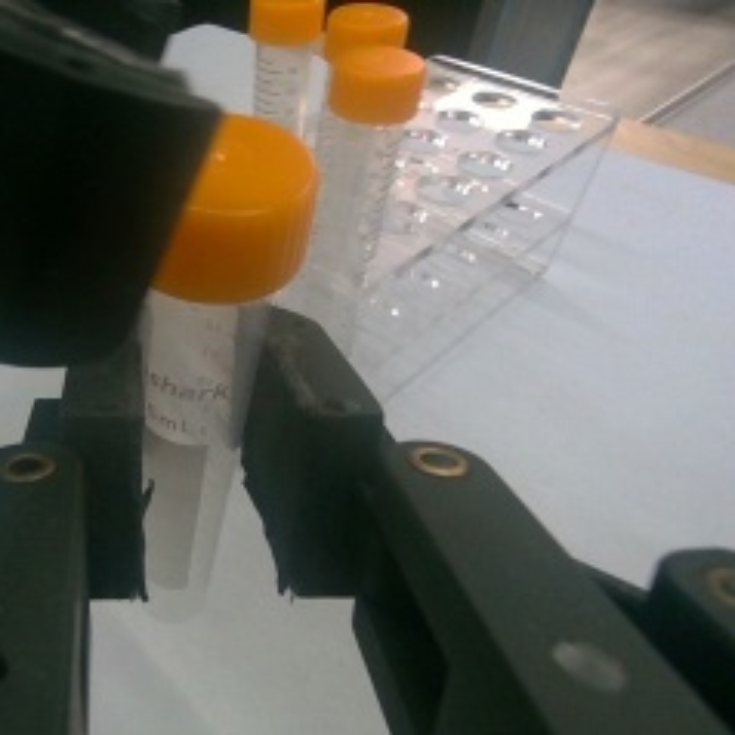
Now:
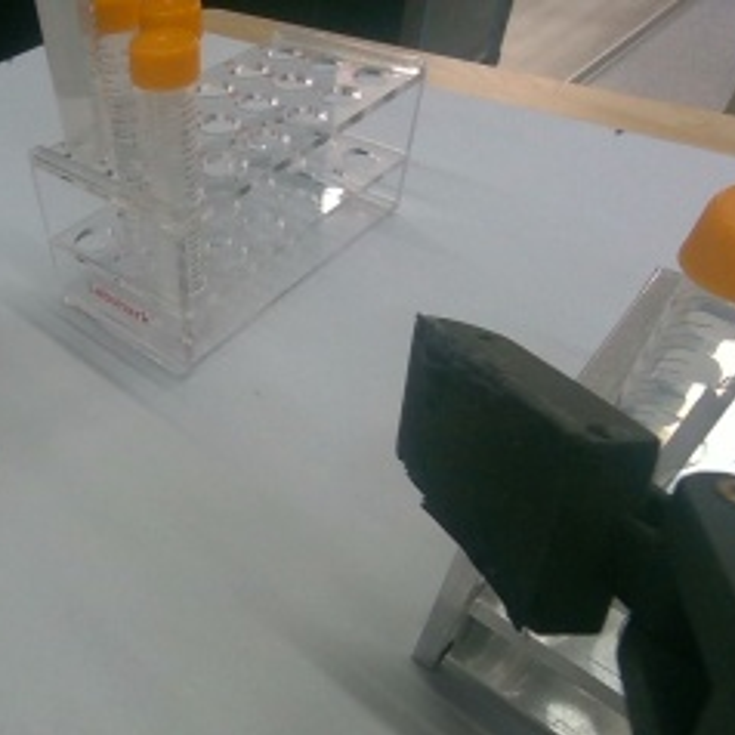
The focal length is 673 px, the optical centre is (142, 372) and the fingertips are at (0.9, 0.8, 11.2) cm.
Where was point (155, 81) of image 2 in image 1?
[365, 112]
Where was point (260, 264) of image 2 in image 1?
[408, 328]
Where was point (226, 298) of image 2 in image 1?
[371, 369]
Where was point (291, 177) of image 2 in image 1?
[456, 234]
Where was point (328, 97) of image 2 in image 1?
[504, 142]
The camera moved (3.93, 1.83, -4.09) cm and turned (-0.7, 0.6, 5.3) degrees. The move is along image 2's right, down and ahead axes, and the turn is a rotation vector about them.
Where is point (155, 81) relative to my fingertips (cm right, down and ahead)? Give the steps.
Match in image 1: (365, 112)
Lens distortion: small
With the camera's turn undone = (365, 112) rotated by (0.7, -0.6, -5.3) degrees = (333, 84)
Shift in x = 333 - 155 = 178 px
Pixels from centre = 333 - 142 = 191 px
Depth = (focal length * move right - pixels from centre * move ahead) / shift = (673 * 3.93 - 191 * (-4.09)) / 178 = (2644.89 - (-781.19)) / 178 = 3426.08 / 178 = 19.2 cm
Right of the camera = (x - centre x) * depth / focal length = (155 - 142) * 19.2 / 673 = 0.4 cm
Down from the camera = (y - centre y) * depth / focal length = (81 - 372) * 19.2 / 673 = -8.3 cm
From the fingertips = (right, down, depth) - fingertips = (0.4, -8.3, 19.2) - (0.9, 0.8, 11.2) = (-0.5, -9.1, 8.0) cm
Between the fingers? no
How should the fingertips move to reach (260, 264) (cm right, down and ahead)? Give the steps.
Match in image 1: (408, 328)
Lens distortion: small
With the camera's turn undone = (408, 328) rotated by (0.7, -0.6, -5.3) degrees = (395, 296)
Shift in x = 395 - 260 = 135 px
Pixels from centre = 395 - 142 = 253 px
Depth = (focal length * move right - pixels from centre * move ahead) / shift = (673 * 3.93 - 253 * (-4.09)) / 135 = (2644.89 - (-1034.77)) / 135 = 3679.66 / 135 = 27.3 cm
Right of the camera = (x - centre x) * depth / focal length = (260 - 142) * 27.3 / 673 = 4.8 cm
Down from the camera = (y - centre y) * depth / focal length = (264 - 372) * 27.3 / 673 = -4.4 cm
From the fingertips = (right, down, depth) - fingertips = (4.8, -4.4, 27.3) - (0.9, 0.8, 11.2) = (3.9, -5.2, 16.1) cm
Between the fingers? no
